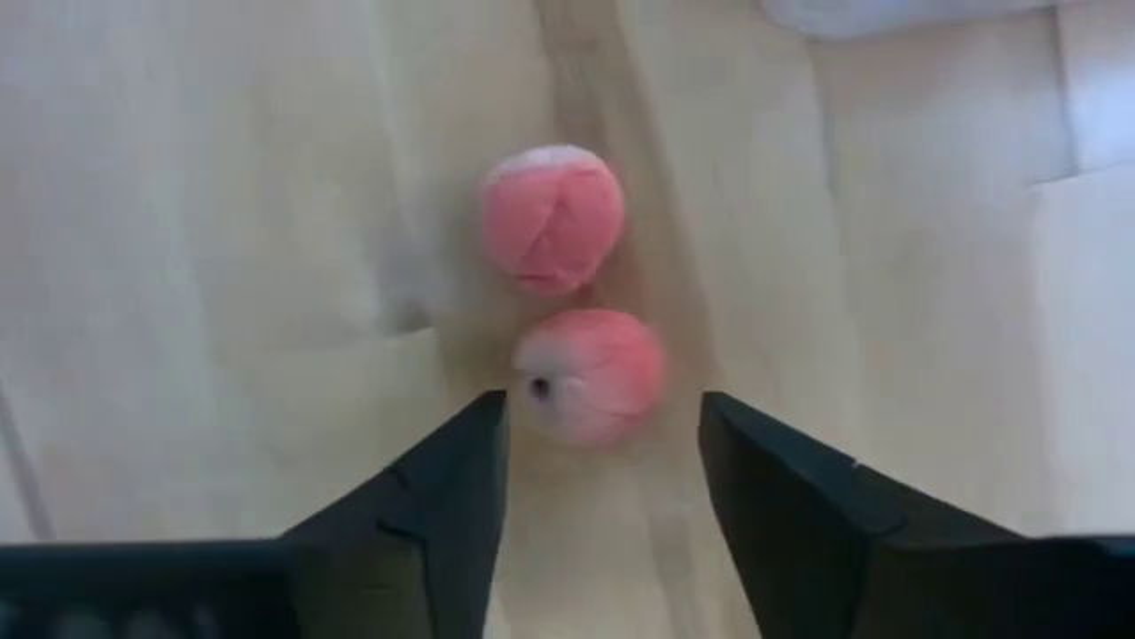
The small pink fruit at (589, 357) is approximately 27 mm in width.
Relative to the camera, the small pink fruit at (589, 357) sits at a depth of 108 mm.
